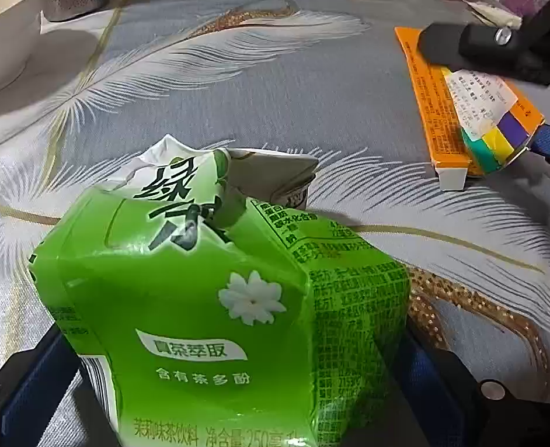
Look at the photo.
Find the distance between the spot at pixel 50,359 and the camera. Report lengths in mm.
About 76 mm
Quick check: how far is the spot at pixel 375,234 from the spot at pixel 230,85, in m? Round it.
About 0.11 m
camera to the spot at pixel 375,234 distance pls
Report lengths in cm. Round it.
About 13 cm
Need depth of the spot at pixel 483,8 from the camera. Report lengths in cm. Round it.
About 31 cm
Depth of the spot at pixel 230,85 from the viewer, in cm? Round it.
About 18 cm
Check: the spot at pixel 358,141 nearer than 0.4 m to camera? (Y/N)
Y
